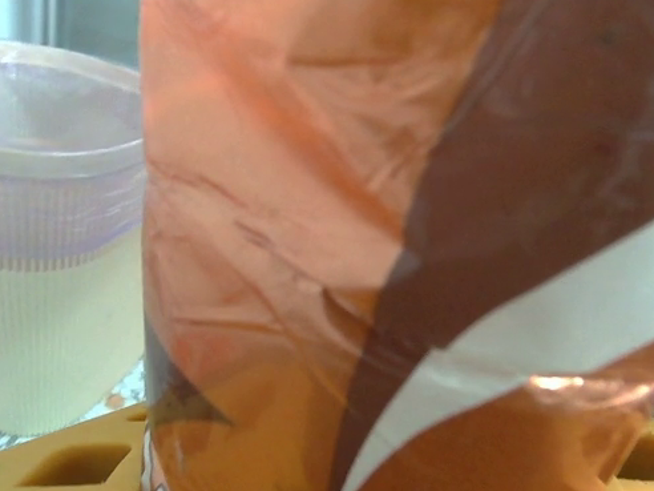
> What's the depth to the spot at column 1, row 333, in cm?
40.8 cm.
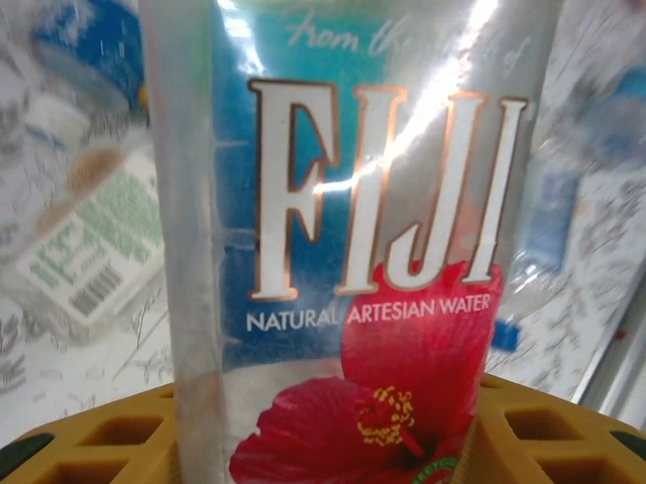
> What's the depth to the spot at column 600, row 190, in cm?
35.3 cm.
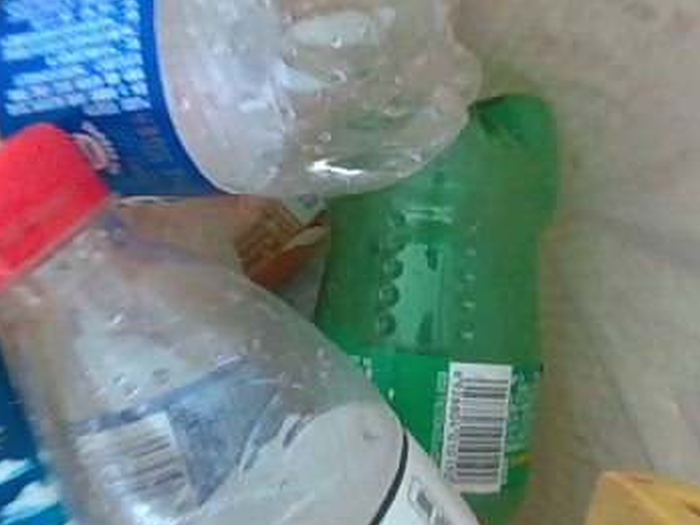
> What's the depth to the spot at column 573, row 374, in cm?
21.8 cm.
